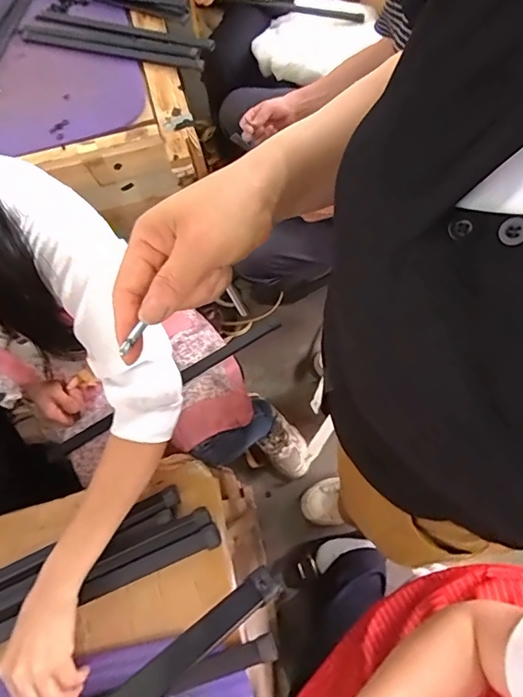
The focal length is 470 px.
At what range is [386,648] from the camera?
0.720m

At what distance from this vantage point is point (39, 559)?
574 millimetres

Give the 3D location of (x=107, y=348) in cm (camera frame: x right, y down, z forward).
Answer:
(-17.7, -0.4, 54.5)

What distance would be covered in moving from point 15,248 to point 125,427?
0.797 feet

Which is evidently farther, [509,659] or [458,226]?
[509,659]

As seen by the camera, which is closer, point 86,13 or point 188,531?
point 188,531

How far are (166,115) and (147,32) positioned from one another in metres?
0.241

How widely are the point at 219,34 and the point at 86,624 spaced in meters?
1.252

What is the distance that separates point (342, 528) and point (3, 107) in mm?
1202

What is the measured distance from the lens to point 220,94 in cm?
119.9

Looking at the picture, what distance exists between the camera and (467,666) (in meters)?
0.517

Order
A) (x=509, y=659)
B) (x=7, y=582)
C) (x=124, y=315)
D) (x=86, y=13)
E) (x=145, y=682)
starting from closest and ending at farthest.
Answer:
1. (x=124, y=315)
2. (x=145, y=682)
3. (x=509, y=659)
4. (x=7, y=582)
5. (x=86, y=13)

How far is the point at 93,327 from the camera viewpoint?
539 millimetres

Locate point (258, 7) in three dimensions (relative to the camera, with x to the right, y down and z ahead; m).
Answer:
(-0.008, -0.899, 1.143)

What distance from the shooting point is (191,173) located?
0.917 meters

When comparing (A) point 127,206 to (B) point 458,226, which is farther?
(A) point 127,206

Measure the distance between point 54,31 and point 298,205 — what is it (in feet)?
3.606

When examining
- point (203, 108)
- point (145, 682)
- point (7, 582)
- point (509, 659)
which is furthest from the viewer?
point (203, 108)

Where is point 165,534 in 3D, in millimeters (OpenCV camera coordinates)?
(-109, 206, 563)

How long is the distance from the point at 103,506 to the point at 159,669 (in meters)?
0.233

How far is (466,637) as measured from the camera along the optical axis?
530mm

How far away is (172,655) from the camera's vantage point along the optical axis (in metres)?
0.328

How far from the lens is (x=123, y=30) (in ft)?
3.262
